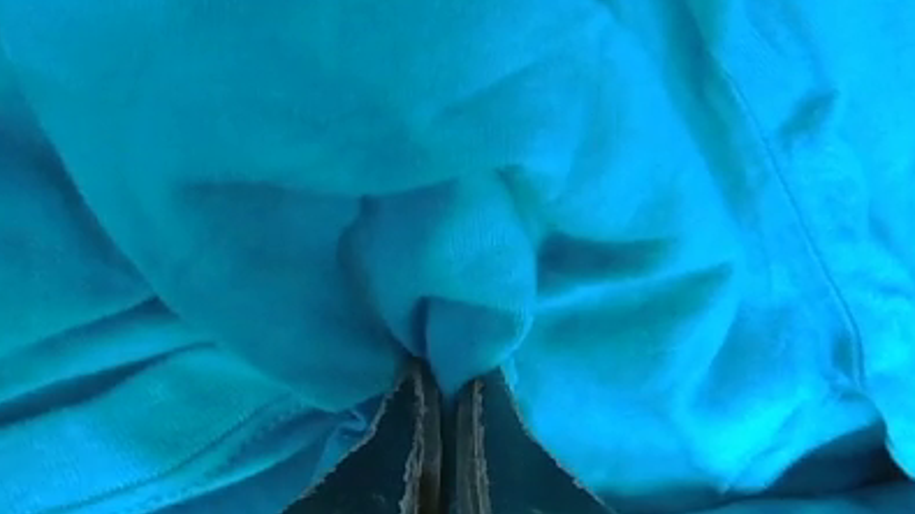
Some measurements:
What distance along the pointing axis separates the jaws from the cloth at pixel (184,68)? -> Approximately 12 millimetres.
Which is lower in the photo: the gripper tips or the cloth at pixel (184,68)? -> The gripper tips.
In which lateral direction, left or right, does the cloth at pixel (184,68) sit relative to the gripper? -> Left.
